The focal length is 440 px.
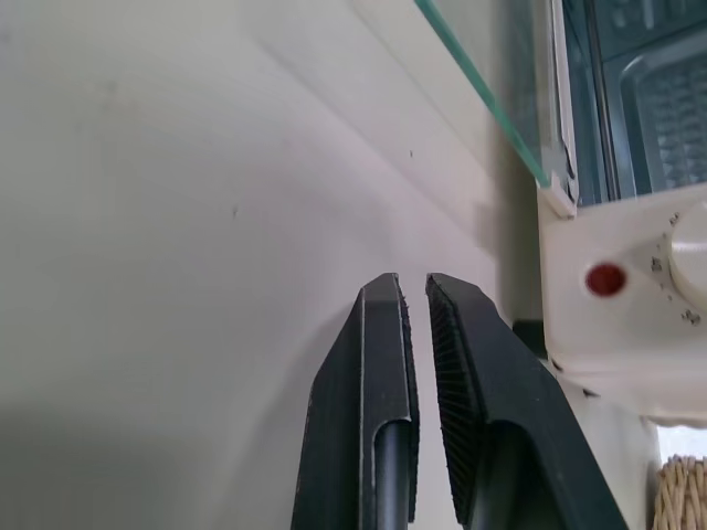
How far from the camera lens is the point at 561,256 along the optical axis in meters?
0.173

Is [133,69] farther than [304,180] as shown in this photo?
No

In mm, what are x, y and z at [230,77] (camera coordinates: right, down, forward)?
(-27, -43, 98)

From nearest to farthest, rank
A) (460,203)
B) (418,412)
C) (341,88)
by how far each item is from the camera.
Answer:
(418,412)
(341,88)
(460,203)

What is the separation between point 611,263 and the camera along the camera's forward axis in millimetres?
163

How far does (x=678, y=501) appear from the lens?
13.54 inches

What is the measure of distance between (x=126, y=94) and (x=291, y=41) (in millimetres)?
54

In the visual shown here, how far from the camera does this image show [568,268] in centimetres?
17.1

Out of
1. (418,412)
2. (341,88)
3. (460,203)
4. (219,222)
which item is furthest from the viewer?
(460,203)

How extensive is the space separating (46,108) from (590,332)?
180mm

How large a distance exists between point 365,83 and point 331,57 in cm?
1.6

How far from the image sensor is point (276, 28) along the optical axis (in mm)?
113

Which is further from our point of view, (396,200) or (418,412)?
(396,200)

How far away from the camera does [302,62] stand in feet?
0.392

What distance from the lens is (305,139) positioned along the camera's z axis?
0.376 feet

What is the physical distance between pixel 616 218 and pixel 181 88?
0.525 feet

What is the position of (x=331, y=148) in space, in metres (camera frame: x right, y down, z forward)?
(-0.004, -0.033, 0.122)

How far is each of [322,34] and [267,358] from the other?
96 mm

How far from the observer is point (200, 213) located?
8.8 cm

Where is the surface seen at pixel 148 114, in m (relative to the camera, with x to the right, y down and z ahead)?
(-0.038, -0.029, 0.082)

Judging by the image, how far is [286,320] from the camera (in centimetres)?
9.9

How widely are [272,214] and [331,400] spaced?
5.2 cm

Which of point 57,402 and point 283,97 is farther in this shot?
point 283,97
